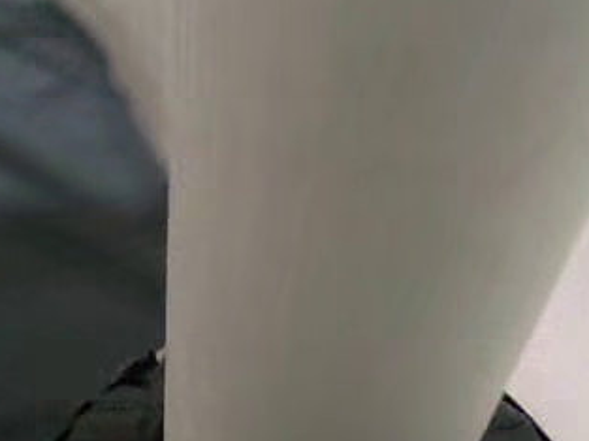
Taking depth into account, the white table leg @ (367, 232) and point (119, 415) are thirty-seven millimetres apart.
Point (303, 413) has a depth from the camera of fifty-seven millimetres.
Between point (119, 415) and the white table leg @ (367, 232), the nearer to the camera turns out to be the white table leg @ (367, 232).
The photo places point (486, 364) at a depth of fifty-eight millimetres.
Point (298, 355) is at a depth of fifty-five millimetres.
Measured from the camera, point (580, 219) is fifty-six millimetres away.
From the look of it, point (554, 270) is fifty-eight millimetres from the camera.
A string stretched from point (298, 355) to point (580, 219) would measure twenty-two millimetres.
